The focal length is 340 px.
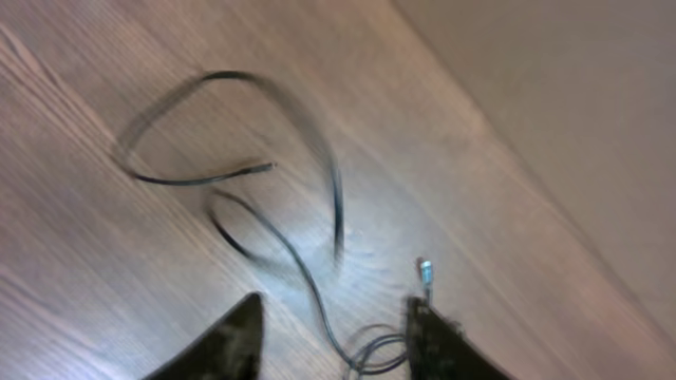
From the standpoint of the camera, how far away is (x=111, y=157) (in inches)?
14.56

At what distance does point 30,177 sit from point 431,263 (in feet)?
1.539

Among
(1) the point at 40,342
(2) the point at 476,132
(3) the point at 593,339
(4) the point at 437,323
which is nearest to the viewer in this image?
(4) the point at 437,323

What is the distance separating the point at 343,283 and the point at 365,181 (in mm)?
132

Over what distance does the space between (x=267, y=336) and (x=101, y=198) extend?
0.238 meters

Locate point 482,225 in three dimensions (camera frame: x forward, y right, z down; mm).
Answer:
(485, 202, 49)

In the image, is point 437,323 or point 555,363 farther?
point 555,363

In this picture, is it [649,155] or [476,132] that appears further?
[476,132]

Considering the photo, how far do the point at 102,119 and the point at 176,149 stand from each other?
81mm

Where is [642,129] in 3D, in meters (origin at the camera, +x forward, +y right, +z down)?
(0.350, 0.313, -0.064)

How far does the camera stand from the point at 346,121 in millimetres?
441

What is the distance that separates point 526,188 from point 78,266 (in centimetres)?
57.9

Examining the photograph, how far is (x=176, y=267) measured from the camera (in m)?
0.380

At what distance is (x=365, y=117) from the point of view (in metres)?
0.448

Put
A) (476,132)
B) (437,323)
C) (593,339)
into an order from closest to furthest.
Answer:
(437,323), (476,132), (593,339)

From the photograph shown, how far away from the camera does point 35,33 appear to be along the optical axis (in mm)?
359

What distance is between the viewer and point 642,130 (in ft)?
1.150

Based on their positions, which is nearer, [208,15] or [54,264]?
[54,264]

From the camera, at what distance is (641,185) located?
396 millimetres

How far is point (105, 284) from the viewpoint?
361 millimetres

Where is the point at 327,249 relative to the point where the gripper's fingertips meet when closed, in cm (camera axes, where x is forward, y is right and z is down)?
(32.9, -1.3, 3.9)

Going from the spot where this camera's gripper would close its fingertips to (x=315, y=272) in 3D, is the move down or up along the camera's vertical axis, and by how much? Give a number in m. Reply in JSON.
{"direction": "down", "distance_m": 0.066}

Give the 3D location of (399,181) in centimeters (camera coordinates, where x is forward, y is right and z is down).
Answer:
(45.6, 8.0, -1.3)

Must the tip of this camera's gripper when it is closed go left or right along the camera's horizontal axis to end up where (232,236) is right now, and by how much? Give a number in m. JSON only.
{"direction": "left", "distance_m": 0.122}

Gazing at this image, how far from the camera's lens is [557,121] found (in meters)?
0.416

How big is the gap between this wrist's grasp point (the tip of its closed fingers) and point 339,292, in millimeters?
343

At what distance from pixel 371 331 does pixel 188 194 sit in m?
0.278
